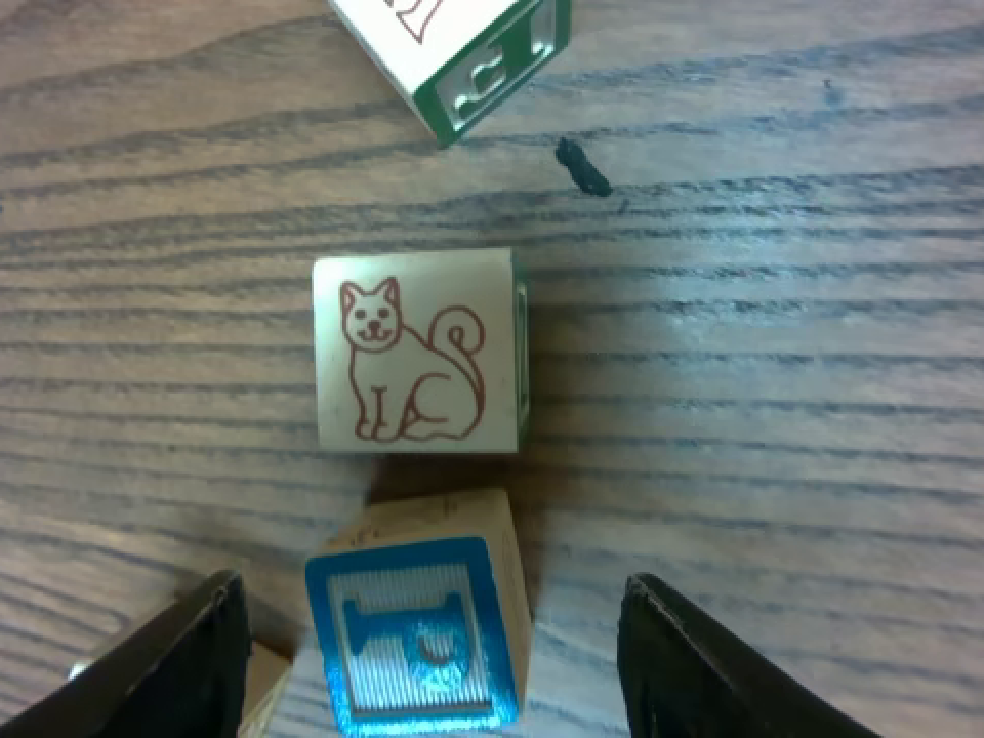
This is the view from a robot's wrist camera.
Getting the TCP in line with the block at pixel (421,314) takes 0 cm to the left and 4 cm up.
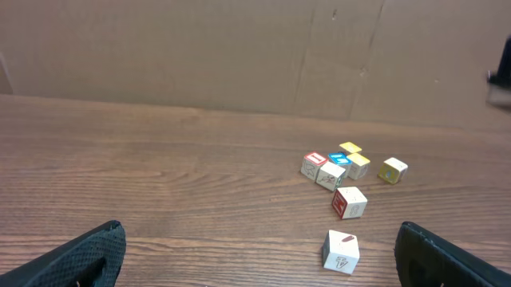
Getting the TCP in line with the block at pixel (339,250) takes 9 cm to the right and 14 cm down.
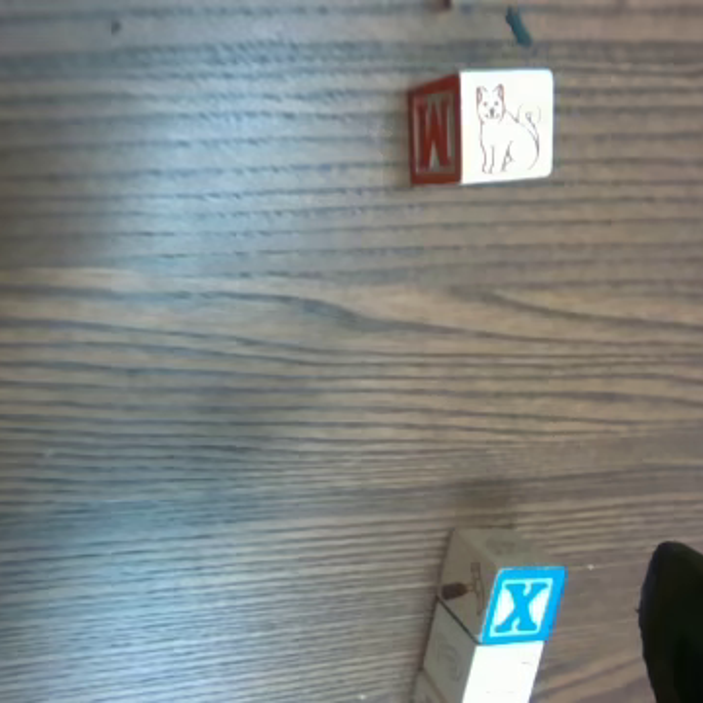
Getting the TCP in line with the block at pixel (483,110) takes 5 cm to the right and 6 cm up.
